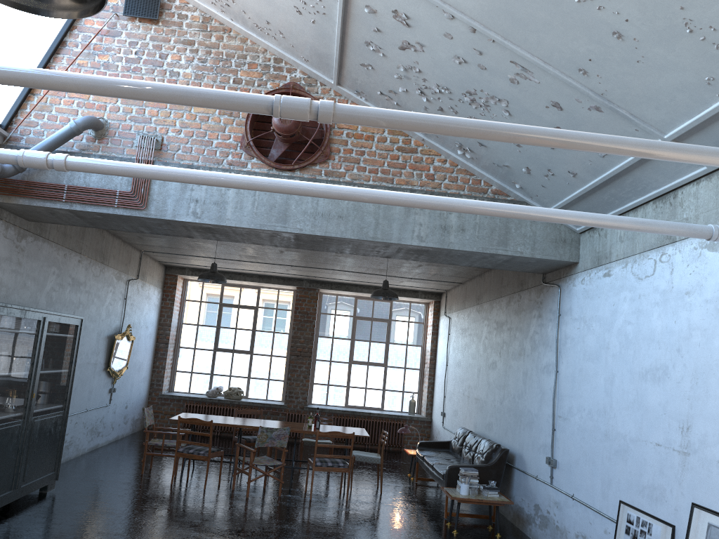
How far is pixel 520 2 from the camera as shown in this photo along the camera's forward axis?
4404 millimetres

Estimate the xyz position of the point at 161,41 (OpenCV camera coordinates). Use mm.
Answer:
(-2367, -2737, 7457)

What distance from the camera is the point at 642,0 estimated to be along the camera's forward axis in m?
3.80

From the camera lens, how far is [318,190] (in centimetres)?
395

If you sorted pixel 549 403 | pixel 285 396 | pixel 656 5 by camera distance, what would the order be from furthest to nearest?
pixel 285 396, pixel 549 403, pixel 656 5

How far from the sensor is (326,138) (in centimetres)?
738

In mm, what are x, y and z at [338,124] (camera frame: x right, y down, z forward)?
(-248, -1739, 7468)

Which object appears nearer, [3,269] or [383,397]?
[3,269]

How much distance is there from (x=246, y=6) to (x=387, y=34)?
1985 millimetres

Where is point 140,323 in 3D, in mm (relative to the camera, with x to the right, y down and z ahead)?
(-4752, 1163, 13484)

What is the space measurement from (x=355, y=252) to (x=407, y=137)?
63.3 inches

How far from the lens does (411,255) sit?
794cm

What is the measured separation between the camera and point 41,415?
7647 mm

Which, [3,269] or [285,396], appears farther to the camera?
[285,396]

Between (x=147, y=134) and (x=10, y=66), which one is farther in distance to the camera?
(x=147, y=134)

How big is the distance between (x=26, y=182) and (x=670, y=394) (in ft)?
22.6

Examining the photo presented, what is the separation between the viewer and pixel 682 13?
3.72 meters

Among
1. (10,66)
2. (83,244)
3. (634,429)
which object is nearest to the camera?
(10,66)

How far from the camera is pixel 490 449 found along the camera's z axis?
29.3 feet

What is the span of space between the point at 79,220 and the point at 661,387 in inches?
260

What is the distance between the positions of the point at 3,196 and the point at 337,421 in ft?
32.4

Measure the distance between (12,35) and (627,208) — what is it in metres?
6.62

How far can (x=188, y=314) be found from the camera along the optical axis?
15.9m
